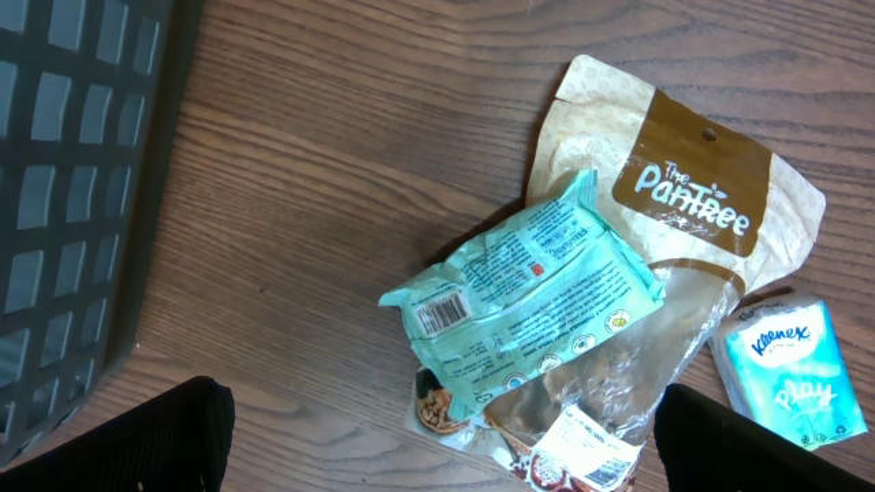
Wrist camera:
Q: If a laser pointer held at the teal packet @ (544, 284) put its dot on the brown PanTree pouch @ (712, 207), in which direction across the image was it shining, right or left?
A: Right
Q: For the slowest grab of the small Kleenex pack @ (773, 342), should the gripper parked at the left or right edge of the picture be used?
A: Left
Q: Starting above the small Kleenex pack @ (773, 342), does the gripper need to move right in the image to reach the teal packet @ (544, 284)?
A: No
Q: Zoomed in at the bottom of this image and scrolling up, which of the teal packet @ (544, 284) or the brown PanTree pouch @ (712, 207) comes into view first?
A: The teal packet
